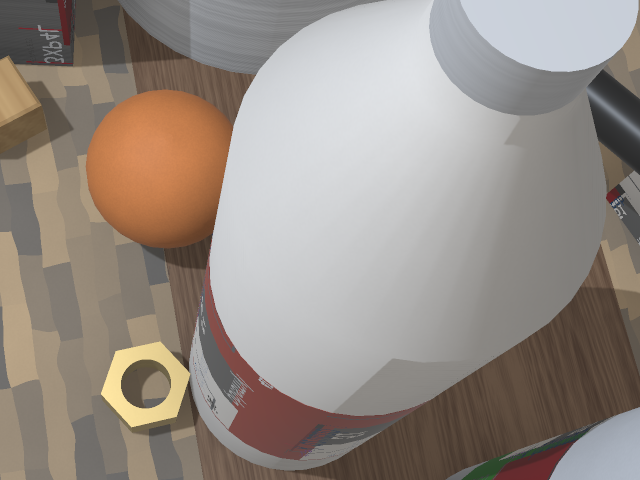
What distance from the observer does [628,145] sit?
0.387 m

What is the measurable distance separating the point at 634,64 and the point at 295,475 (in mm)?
271

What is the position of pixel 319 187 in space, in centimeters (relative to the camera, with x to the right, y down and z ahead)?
(0.0, -1.0, 20.5)

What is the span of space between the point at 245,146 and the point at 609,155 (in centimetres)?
33.0

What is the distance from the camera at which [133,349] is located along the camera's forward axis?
0.429 m

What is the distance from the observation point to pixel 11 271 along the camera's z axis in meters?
0.449

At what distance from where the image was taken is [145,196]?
0.408 metres

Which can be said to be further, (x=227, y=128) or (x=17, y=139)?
(x=17, y=139)

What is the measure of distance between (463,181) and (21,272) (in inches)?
12.01

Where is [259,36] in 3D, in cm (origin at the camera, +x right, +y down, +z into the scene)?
(-2.7, -9.0, 45.9)

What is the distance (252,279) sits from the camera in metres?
0.236

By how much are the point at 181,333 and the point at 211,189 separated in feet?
0.240

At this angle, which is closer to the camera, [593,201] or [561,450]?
[593,201]

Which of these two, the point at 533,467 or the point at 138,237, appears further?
the point at 138,237

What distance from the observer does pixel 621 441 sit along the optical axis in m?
0.263

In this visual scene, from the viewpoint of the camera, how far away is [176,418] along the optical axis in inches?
16.93

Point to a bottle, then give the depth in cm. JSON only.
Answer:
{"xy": [397, 215], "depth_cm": 19.7}

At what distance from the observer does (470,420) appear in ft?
1.509

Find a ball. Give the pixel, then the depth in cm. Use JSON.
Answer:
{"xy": [160, 167], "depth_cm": 40.5}
